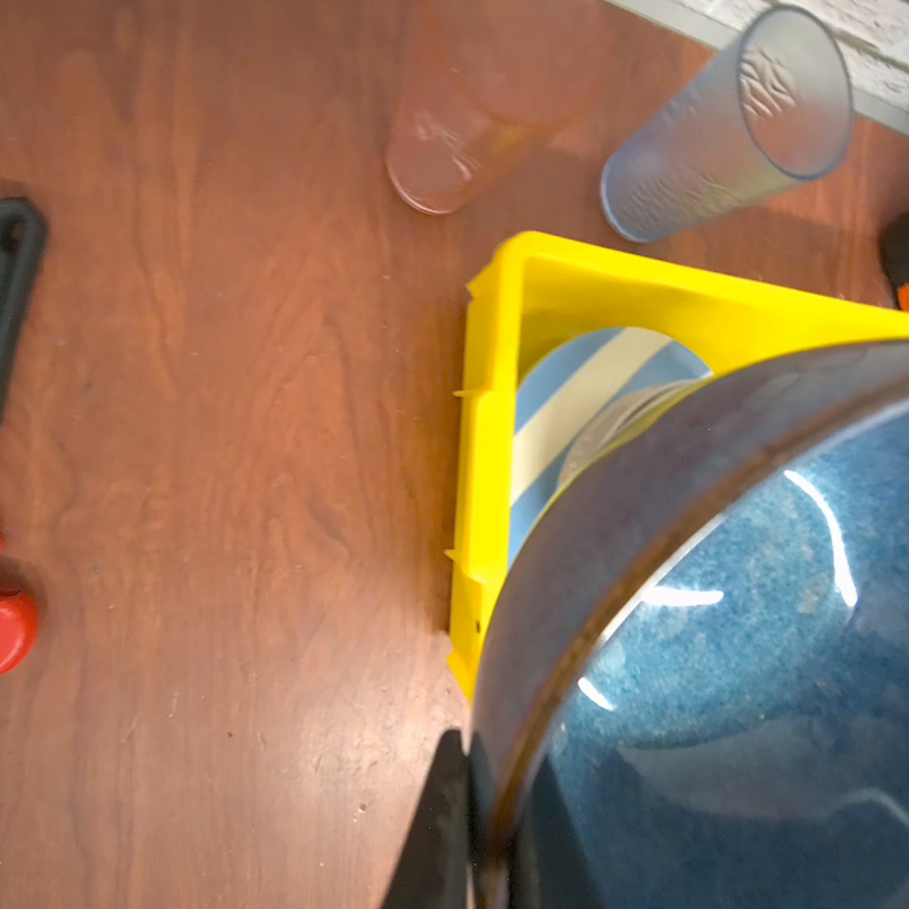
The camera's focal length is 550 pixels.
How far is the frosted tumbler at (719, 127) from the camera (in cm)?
29.9
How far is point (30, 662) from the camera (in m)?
0.291
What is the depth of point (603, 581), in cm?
6.6
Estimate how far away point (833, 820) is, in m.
0.128
